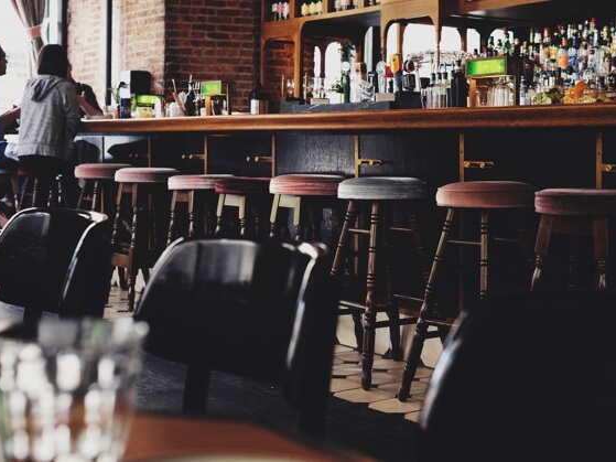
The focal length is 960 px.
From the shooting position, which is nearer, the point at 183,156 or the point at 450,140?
the point at 450,140

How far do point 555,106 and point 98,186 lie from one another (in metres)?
3.55

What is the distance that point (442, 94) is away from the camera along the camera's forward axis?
491 cm

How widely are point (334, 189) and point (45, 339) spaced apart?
3582 millimetres

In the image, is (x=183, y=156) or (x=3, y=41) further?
(x=3, y=41)

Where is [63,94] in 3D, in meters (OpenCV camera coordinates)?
(-1.68, -0.94, 6.57)

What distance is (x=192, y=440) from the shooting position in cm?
94

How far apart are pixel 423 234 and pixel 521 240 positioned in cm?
70

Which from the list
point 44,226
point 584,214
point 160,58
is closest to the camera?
point 44,226

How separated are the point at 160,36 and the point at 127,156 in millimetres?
2205

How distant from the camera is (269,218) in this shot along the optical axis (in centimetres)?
514

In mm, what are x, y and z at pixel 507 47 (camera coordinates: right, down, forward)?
(1342, -1231, 6448)

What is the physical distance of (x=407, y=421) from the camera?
3414mm

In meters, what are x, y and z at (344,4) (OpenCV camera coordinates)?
(0.30, -1.87, 7.92)

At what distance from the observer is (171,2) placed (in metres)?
8.45

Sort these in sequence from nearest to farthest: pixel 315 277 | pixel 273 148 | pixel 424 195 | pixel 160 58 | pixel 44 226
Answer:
pixel 315 277
pixel 44 226
pixel 424 195
pixel 273 148
pixel 160 58

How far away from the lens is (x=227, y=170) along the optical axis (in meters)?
5.74

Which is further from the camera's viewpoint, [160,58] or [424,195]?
[160,58]

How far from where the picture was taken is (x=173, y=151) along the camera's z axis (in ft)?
20.6

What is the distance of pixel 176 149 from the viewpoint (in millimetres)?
6266

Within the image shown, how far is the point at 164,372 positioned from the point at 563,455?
320cm

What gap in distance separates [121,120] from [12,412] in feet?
18.3

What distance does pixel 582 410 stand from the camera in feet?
3.55
